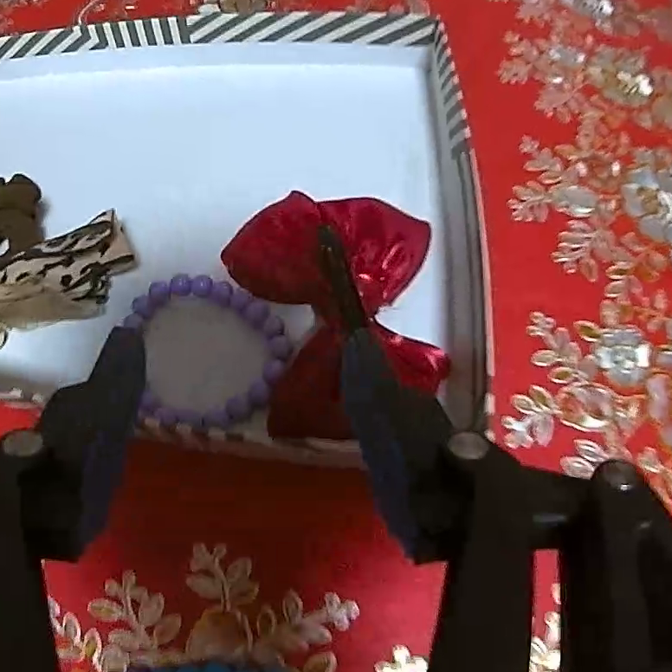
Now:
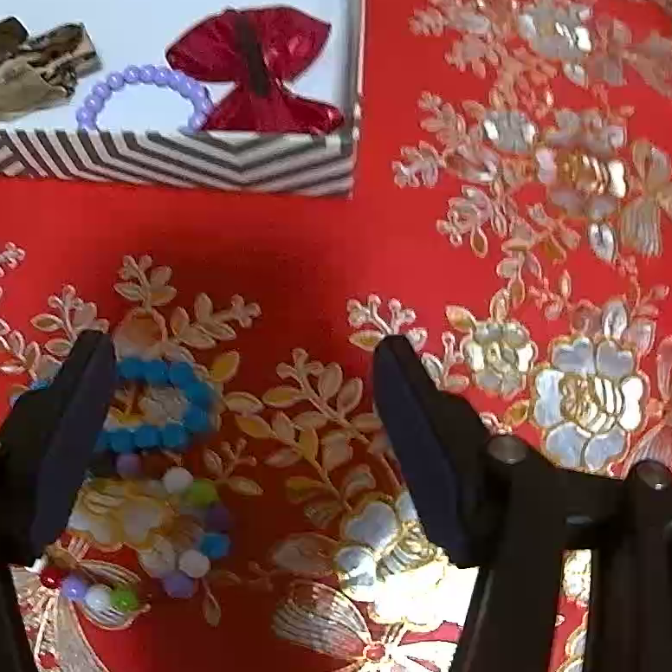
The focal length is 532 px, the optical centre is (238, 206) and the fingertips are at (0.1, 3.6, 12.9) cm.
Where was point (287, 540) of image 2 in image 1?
out of view
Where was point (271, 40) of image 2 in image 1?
[361, 256]
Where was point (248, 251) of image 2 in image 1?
[343, 542]
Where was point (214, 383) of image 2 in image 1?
out of view
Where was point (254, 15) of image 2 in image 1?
[334, 210]
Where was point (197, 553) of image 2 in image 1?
out of view
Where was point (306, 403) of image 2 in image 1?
out of view
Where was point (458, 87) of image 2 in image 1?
[569, 301]
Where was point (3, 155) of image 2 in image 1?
[29, 406]
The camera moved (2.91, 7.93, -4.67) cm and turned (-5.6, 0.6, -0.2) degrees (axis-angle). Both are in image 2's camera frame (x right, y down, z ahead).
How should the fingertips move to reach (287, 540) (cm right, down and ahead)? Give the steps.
Match in image 1: out of view, so can't triangulate
Estimated depth ≈ 14.3 cm
Right of the camera ≈ 1.5 cm
Down from the camera ≈ 10.5 cm
From the fingertips = (right, down, depth) - fingertips = (1.5, 10.5, 14.3) - (0.1, 3.6, 12.9) = (1.4, 6.9, 1.4) cm
Would the fingertips close on that exact spot? no
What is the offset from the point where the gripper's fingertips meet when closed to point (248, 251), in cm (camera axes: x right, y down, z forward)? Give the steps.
Match in image 1: (343, 542)
Lens distortion: too large to triangulate
Estimated depth ≈ 20.5 cm
Right of the camera = (x - centre x) * depth / focal length = (248 - 238) * 20.5 / 532 = 0.4 cm
Down from the camera = (y - centre y) * depth / focal length = (251 - 206) * 20.5 / 532 = 1.7 cm
From the fingertips = (right, down, depth) - fingertips = (0.4, 1.7, 20.5) - (0.1, 3.6, 12.9) = (0.3, -1.9, 7.6) cm
Would the fingertips close on that exact spot? no
